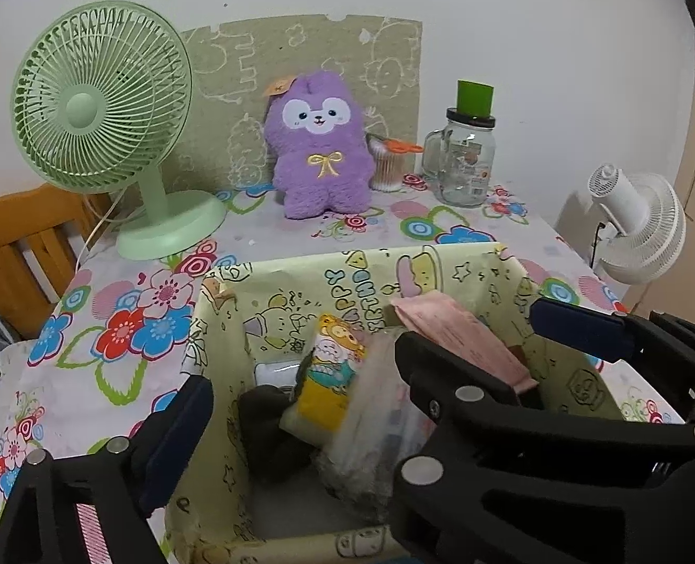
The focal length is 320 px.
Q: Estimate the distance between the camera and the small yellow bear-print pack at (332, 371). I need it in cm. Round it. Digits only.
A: 15
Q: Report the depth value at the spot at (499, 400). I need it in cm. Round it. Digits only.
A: 7
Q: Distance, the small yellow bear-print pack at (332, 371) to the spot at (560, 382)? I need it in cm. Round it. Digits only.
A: 12
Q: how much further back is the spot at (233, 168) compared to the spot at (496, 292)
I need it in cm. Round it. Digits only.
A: 28
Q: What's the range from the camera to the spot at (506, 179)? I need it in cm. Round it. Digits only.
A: 60
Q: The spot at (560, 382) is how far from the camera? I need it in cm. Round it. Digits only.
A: 14
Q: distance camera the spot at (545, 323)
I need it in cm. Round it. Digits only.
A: 13
